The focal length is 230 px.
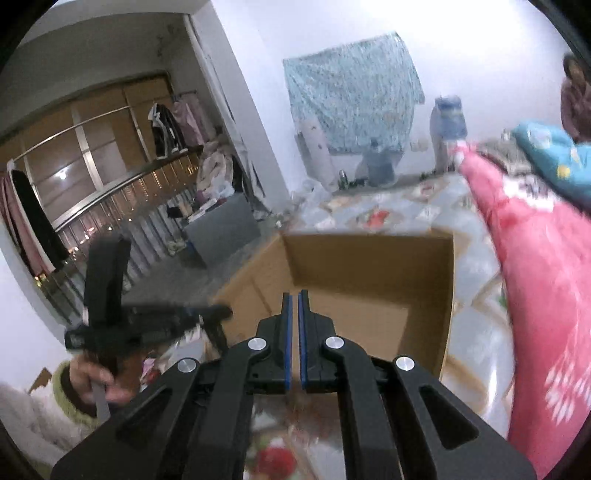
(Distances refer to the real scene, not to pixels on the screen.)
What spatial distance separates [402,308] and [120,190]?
2.73 m

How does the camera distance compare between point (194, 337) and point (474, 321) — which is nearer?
point (474, 321)

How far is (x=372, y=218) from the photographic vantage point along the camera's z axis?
21.61 inches

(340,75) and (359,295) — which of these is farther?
(340,75)

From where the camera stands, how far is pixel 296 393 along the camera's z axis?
0.24 metres

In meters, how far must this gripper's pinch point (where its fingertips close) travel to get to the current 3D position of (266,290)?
0.28

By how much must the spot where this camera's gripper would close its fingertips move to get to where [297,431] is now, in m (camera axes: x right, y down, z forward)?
(0.004, 0.180, 0.066)

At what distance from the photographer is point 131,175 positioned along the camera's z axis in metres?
2.02

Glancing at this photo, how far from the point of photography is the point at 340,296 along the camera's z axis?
1.200ft

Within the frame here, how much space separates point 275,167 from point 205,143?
1.00m

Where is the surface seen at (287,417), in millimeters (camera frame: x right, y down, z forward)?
(-6, 209, 216)

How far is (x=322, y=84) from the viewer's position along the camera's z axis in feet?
5.86

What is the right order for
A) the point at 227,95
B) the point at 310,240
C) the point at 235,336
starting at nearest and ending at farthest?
1. the point at 235,336
2. the point at 310,240
3. the point at 227,95

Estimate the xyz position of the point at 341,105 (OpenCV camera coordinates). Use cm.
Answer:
(46.5, -132.7, 183.9)

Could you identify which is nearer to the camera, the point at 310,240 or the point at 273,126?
the point at 310,240

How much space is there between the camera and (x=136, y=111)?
1941 millimetres

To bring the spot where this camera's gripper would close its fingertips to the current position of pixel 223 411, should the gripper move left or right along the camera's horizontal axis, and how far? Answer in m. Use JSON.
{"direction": "left", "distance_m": 0.019}

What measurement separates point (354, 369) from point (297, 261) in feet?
1.22

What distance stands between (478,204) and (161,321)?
0.63m

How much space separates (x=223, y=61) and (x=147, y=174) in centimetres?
152.1

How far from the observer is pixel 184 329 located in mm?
184

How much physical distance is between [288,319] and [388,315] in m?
0.25

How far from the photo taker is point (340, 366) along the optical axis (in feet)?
0.22

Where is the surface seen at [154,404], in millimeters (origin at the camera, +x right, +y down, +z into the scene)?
(-42, 48, 46)

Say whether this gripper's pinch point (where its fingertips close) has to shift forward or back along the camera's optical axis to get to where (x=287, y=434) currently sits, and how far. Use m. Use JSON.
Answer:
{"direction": "forward", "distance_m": 0.066}

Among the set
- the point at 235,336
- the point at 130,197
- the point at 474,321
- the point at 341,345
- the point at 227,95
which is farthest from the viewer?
the point at 130,197

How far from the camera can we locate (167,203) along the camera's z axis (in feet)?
7.88
